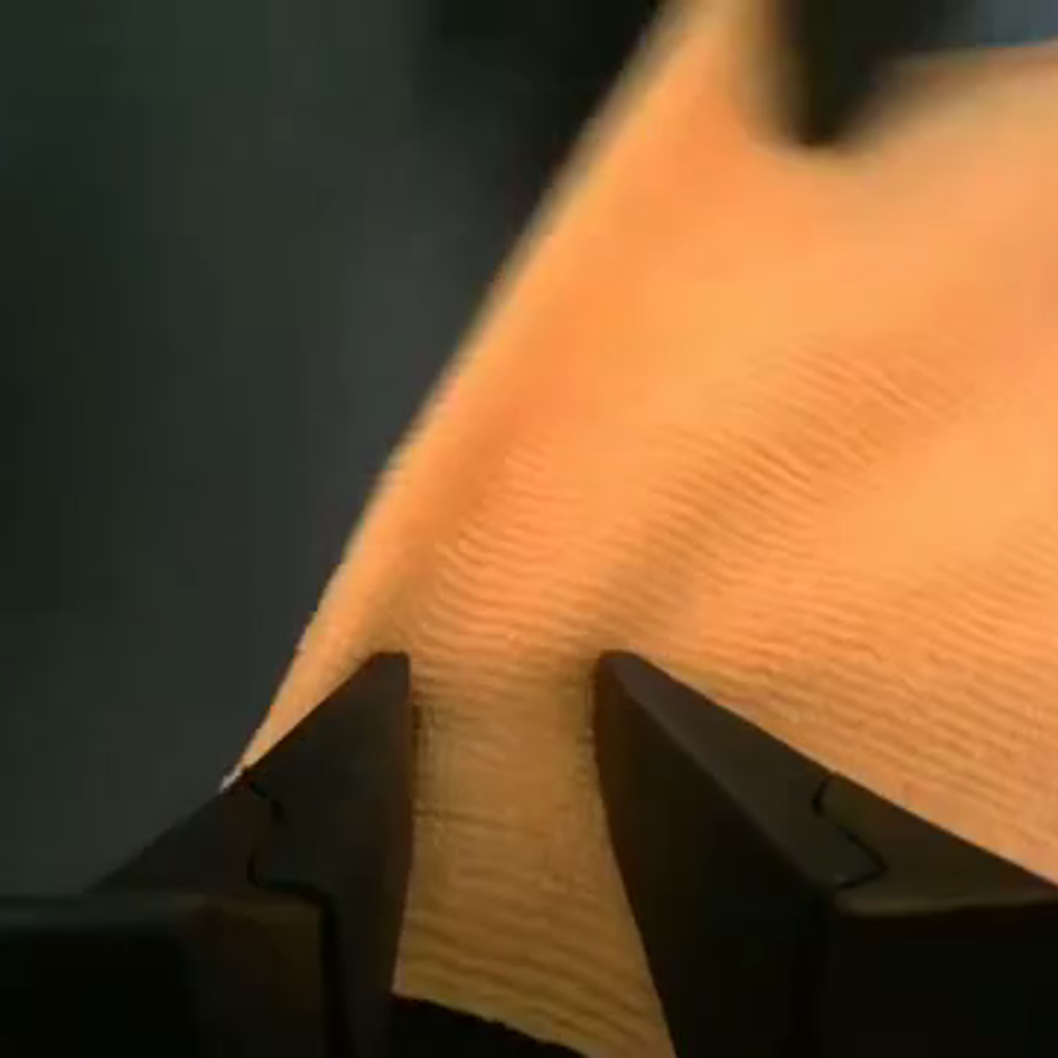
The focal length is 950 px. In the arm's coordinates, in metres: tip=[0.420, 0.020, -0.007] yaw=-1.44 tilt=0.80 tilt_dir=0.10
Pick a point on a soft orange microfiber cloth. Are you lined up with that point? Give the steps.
Soft orange microfiber cloth: pixel (877, 442)
Spot straight below the gripper: (507, 702)
Error right in the picture: about 0.045 m
Error up in the picture: about 0.029 m
Picture right, in the arm's axes = (cos(yaw), sin(yaw)) = (cos(-1.44), sin(-1.44)) = (0.130, -0.991)
Picture up, in the arm's axes = (-sin(yaw), cos(yaw)) = (0.991, 0.130)
Move = error right * picture right + error up * picture up = 0.045 * (0.130, -0.991) + 0.029 * (0.991, 0.130) = (0.035, -0.041) m
Goal = tip + move = (0.420, 0.020) + (0.035, -0.041) = (0.455, -0.021) m
Distance to move = sqrt(0.035^2 + (-0.041)^2) = 0.054 m
Lined up (within 0.02 m)? 0.054 >= 0.02, so no
